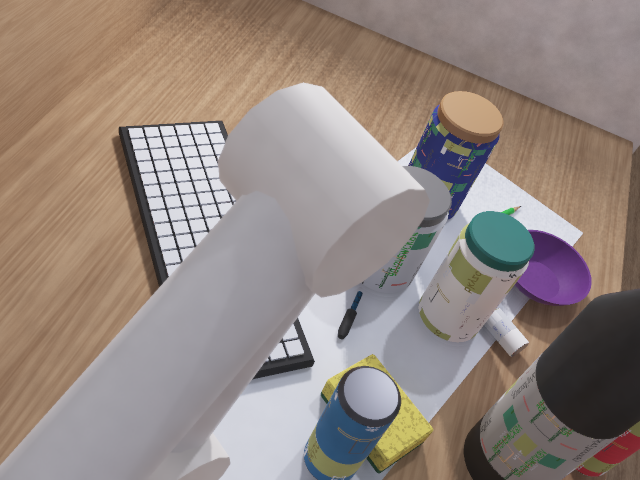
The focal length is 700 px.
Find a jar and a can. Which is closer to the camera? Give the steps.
Jar: pixel (476, 275), depth ~ 68.6 cm
Can: pixel (352, 423), depth ~ 54.7 cm
Depths: 54.7 < 68.6
Closer: can
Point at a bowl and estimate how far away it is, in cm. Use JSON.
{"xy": [554, 272], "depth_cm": 87.6}
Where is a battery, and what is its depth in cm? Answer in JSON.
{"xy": [506, 333], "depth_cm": 77.3}
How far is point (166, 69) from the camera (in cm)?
95.6
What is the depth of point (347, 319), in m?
0.748
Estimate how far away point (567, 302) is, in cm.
81.1
